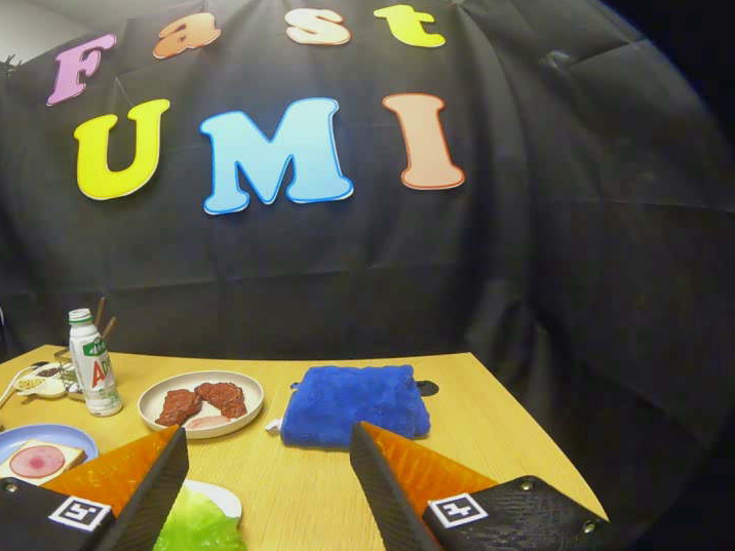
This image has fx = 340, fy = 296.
Depth to the small white tray near (222, 497), please. ~257 mm
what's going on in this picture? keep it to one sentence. a gripper with two orange and black fingers is facing a wooden table with plates of food, a white bottle and a folded blue cloth, in front of a black curtain with colourful letters on it.
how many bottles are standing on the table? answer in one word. one
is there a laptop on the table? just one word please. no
